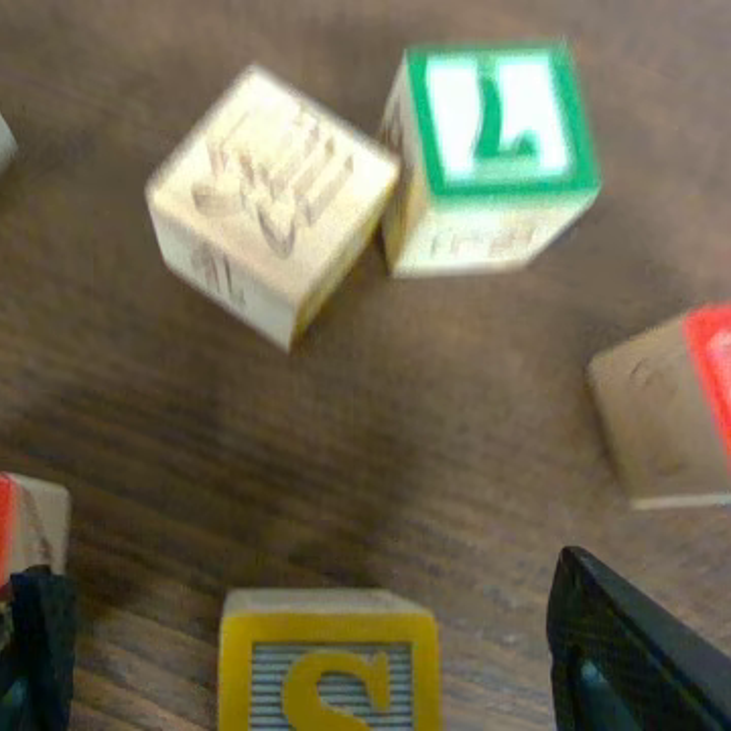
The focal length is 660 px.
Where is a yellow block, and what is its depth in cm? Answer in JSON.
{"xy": [325, 648], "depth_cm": 9.3}
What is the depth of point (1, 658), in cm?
7.8
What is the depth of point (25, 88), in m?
0.150
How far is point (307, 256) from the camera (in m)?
0.113
